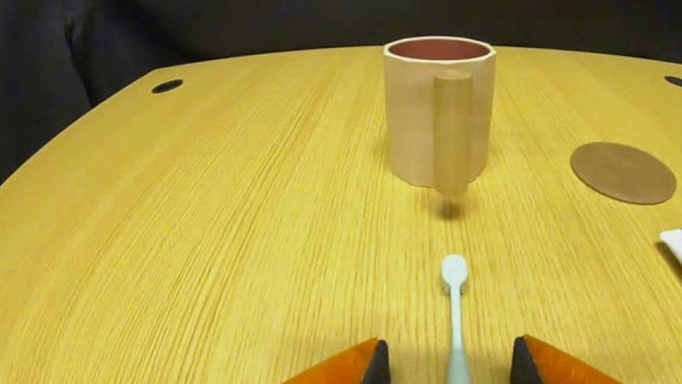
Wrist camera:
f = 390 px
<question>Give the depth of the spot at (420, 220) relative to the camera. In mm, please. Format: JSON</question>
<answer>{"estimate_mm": 240}</answer>
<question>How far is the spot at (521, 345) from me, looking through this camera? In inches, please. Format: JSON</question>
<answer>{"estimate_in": 4.9}</answer>
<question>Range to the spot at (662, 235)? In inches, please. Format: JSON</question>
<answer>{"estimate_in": 6.8}</answer>
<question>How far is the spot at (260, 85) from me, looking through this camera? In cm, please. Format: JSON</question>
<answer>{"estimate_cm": 50.9}</answer>
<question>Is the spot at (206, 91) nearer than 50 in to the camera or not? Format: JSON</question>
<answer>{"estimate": true}</answer>
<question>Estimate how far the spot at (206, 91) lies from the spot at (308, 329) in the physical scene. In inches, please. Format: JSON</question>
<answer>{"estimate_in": 18.0}</answer>
